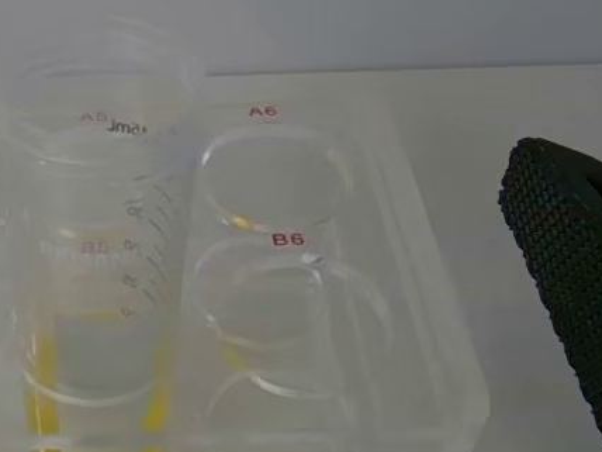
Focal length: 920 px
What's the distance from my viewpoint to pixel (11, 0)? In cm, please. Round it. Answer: Pixel (11, 0) is at a depth of 28 cm.
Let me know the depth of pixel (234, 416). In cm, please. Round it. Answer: The z-distance from the camera to pixel (234, 416) is 22 cm.
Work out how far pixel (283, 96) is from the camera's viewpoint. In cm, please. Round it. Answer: The estimated depth of pixel (283, 96) from the camera is 32 cm.
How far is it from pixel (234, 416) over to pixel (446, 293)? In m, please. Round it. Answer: The direct distance between pixel (234, 416) and pixel (446, 293) works out to 0.07 m.
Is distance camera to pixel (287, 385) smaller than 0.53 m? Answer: yes
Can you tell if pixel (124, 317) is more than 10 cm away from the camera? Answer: yes
